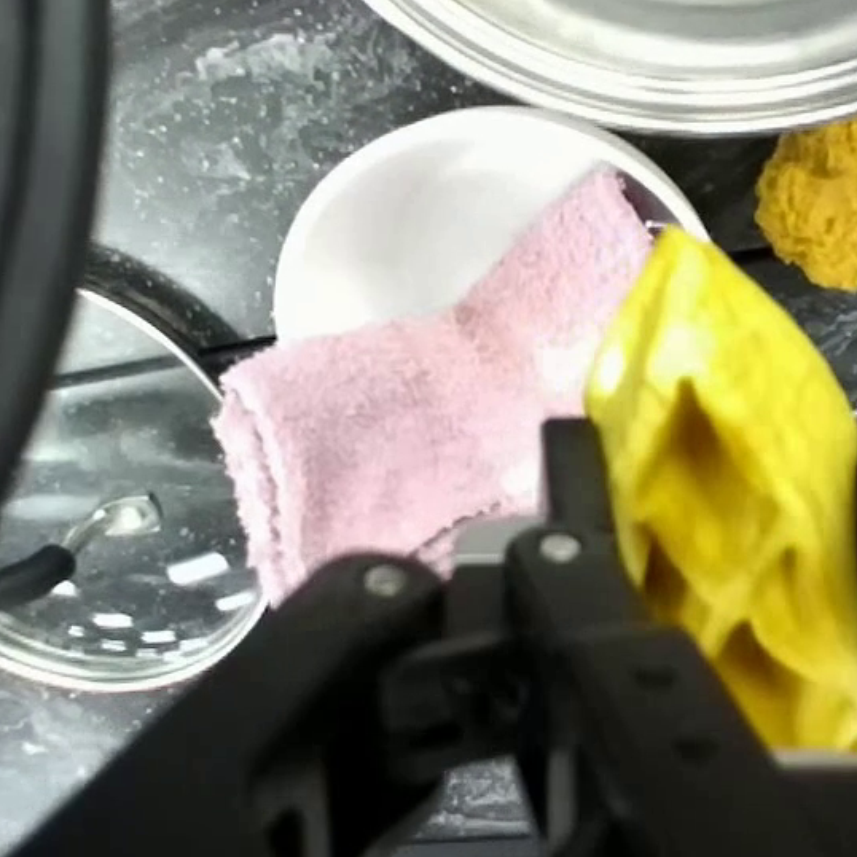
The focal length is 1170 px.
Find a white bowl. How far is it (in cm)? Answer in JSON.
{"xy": [432, 198], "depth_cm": 31.6}
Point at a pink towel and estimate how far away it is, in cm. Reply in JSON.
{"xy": [383, 416], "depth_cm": 30.2}
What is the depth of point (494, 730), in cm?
12.1
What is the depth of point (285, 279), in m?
0.311
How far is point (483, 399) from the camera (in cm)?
31.3
